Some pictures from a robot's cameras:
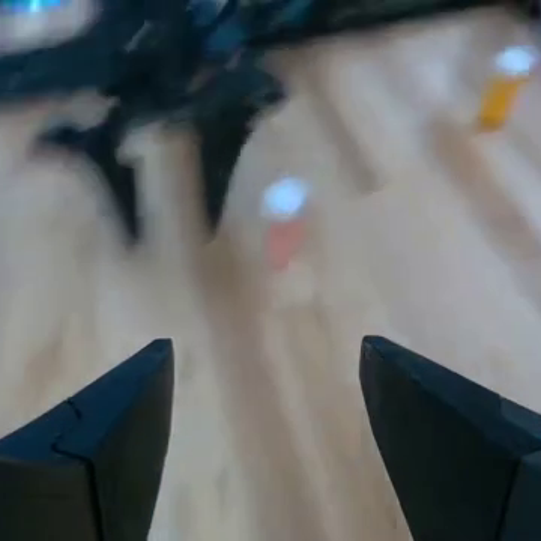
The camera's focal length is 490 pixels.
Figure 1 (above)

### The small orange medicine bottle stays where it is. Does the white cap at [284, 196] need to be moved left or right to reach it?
Right

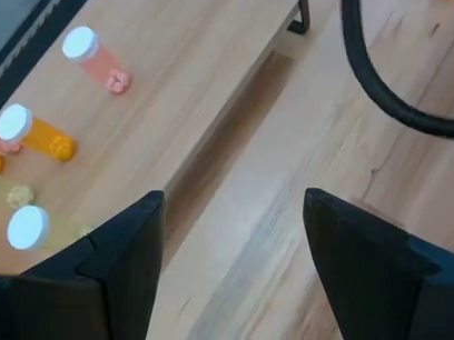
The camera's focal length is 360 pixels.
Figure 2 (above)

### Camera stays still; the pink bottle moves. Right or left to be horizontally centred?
Right

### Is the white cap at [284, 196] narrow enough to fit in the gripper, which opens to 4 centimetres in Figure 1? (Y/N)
Y

